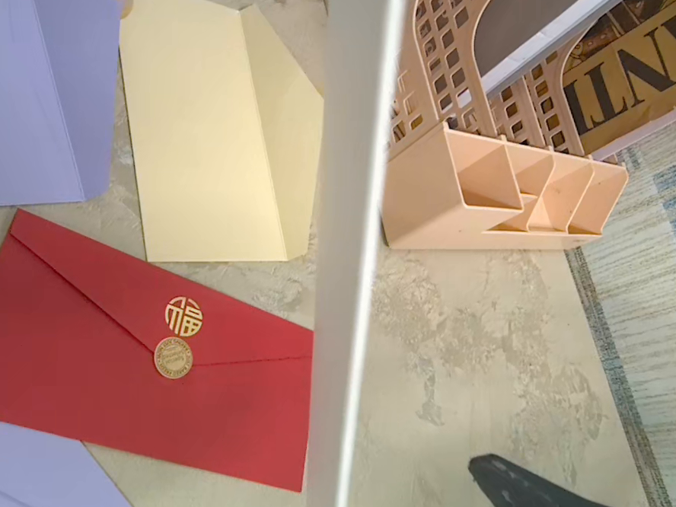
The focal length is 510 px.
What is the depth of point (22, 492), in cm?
26.1
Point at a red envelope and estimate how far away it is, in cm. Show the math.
Pixel: (52, 365)
Edges: (116, 448), (159, 268)
Size in pixels = sqrt((159 - 116)**2 + (448 - 268)**2) = 185 px
Actual size ~ 10.7 cm
Depth = focal length * actual size / size in pixels = 510 * 10.7 / 185 = 29.5 cm
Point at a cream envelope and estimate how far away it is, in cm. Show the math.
Pixel: (224, 105)
Edges: (212, 2), (242, 260)
Size in pixels = sqrt((242 - 212)**2 + (260 - 2)**2) = 260 px
Actual size ~ 21.5 cm
Depth = focal length * actual size / size in pixels = 510 * 21.5 / 260 = 42.2 cm
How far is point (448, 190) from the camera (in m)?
0.411
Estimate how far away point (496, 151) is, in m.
0.458
